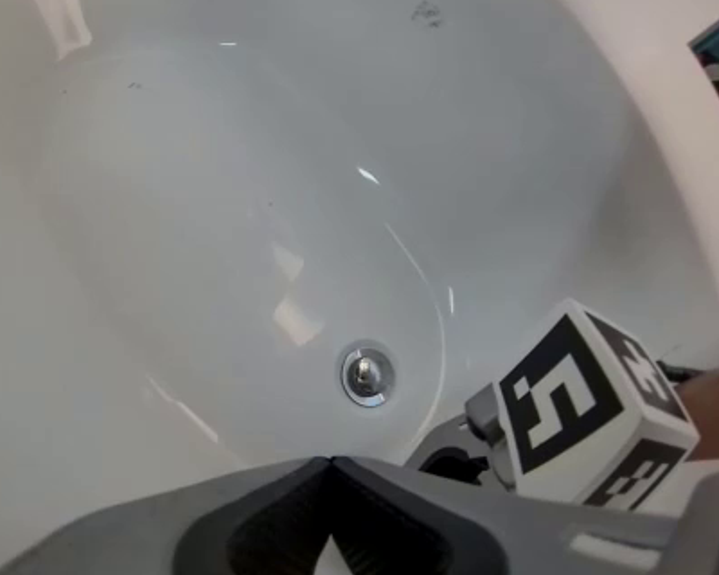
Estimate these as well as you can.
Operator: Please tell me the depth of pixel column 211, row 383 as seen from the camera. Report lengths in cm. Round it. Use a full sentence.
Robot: Pixel column 211, row 383 is at a depth of 24 centimeters.
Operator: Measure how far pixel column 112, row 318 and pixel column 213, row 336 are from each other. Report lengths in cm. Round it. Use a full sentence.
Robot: A string stretched from pixel column 112, row 318 to pixel column 213, row 336 would measure 11 centimeters.
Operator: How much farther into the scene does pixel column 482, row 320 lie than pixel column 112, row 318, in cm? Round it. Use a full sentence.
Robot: Subtracting the depth of pixel column 112, row 318 from that of pixel column 482, row 320 gives 12 centimeters.
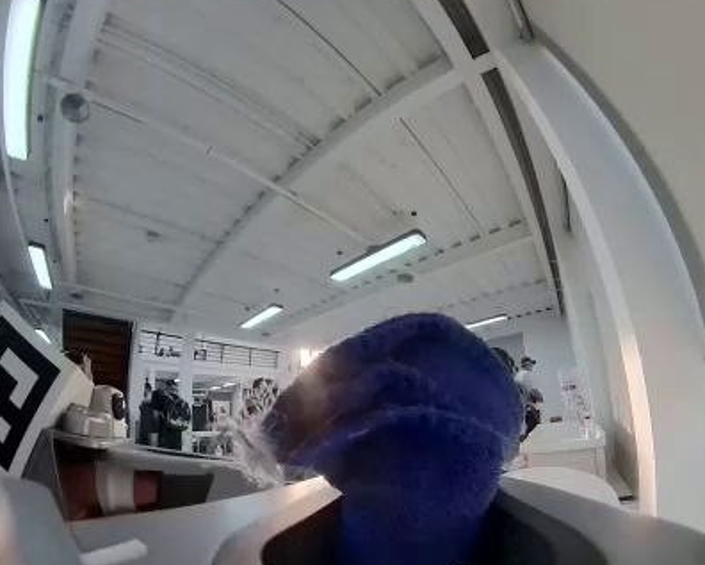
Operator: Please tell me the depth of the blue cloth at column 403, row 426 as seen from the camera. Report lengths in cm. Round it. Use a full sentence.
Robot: The blue cloth at column 403, row 426 is at a depth of 6 centimeters.
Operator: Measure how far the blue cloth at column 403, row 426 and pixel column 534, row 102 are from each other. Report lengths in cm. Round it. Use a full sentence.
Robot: A string stretched from the blue cloth at column 403, row 426 to pixel column 534, row 102 would measure 121 centimeters.
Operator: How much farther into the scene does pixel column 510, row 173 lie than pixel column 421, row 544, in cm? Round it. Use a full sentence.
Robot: Subtracting the depth of pixel column 421, row 544 from that of pixel column 510, row 173 gives 181 centimeters.
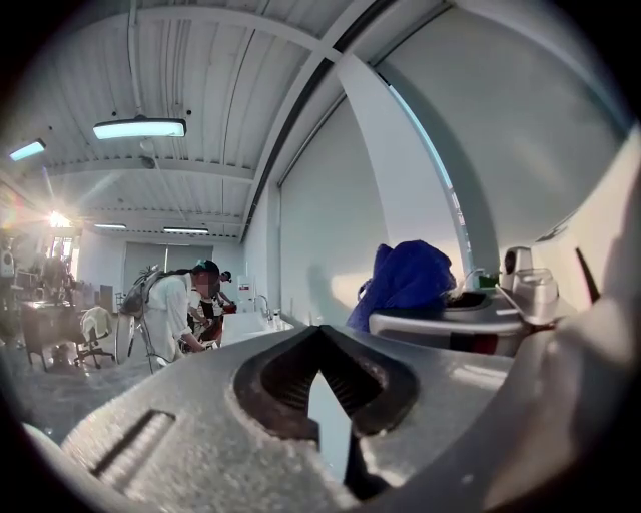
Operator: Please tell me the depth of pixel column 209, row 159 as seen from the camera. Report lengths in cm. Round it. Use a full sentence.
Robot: Pixel column 209, row 159 is at a depth of 170 centimeters.
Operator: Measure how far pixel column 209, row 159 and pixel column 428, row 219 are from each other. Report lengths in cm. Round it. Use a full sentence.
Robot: A string stretched from pixel column 209, row 159 to pixel column 428, row 219 would measure 268 centimeters.
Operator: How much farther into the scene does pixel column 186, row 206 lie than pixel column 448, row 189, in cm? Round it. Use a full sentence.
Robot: Subtracting the depth of pixel column 448, row 189 from that of pixel column 186, row 206 gives 203 centimeters.
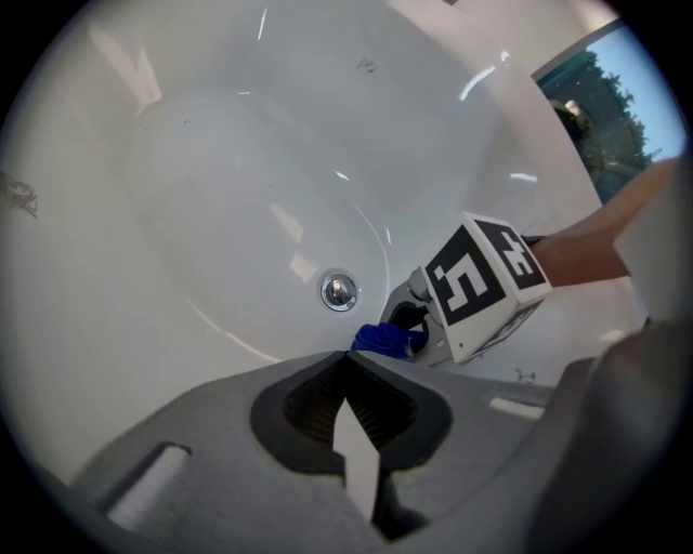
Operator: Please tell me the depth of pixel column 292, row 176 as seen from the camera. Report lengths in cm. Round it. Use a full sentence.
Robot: Pixel column 292, row 176 is at a depth of 29 centimeters.
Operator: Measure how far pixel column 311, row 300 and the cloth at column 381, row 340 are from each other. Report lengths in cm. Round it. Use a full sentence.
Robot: A string stretched from pixel column 311, row 300 to the cloth at column 381, row 340 would measure 14 centimeters.
